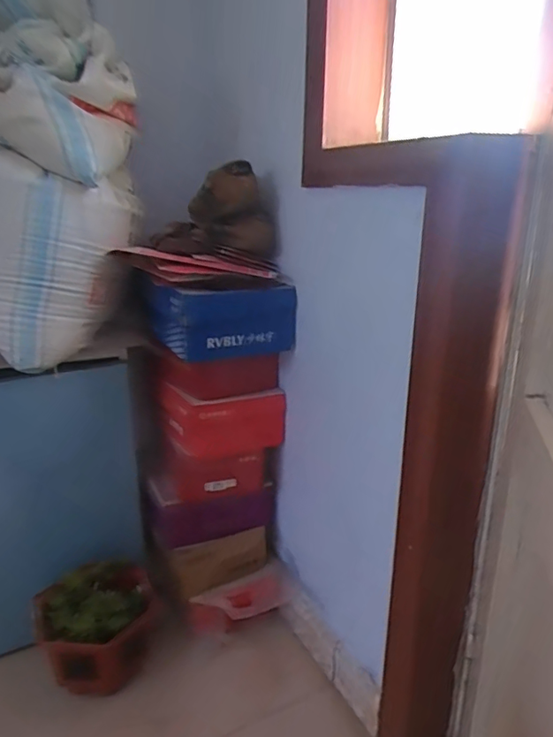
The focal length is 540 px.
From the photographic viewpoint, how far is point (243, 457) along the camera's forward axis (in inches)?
42.61

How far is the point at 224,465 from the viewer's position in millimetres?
1068

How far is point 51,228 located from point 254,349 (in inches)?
15.46

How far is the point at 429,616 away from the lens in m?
0.802

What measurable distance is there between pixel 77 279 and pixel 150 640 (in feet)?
2.259

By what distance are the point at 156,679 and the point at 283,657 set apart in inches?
9.61

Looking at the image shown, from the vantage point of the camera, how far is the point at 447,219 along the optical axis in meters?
0.641

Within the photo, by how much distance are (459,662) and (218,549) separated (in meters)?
0.489

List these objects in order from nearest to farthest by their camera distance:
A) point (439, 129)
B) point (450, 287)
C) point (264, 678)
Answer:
point (450, 287), point (439, 129), point (264, 678)

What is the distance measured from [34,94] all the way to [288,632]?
1.092 meters

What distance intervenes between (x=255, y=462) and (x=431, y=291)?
0.558 meters

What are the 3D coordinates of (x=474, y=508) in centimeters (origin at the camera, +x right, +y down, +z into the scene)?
(28.5, 20.1, 78.3)

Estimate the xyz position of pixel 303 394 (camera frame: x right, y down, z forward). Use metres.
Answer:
(0.053, 0.051, 1.070)

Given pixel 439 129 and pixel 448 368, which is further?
pixel 439 129

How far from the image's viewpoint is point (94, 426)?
1.259 meters

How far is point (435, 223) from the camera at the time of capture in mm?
653

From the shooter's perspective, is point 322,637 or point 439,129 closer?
point 439,129

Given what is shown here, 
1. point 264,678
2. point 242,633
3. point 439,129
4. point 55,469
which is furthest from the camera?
point 55,469

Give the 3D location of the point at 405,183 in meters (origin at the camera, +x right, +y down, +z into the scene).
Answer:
(0.217, -0.312, 0.918)

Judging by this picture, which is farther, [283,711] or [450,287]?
[283,711]

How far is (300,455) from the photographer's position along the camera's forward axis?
3.623 feet

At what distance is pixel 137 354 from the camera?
41.60 inches

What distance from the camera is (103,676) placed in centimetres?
97.7
